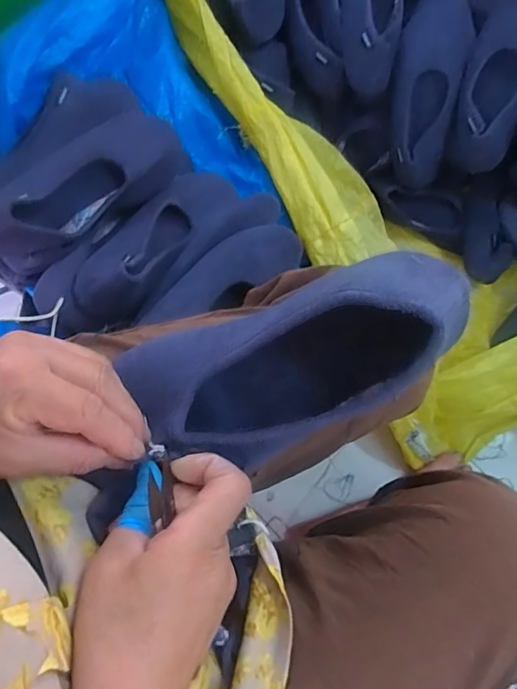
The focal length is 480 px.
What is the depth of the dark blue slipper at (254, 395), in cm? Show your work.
Edge pixels: (87, 477), (468, 307)
Real size across the line of sight ≈ 24.0 cm
Apparent size = √((468 − 87)² + (477 − 307)²) = 417 px
Depth = focal length × real size / apparent size = 480 × 24.0 / 417 = 27.6 cm
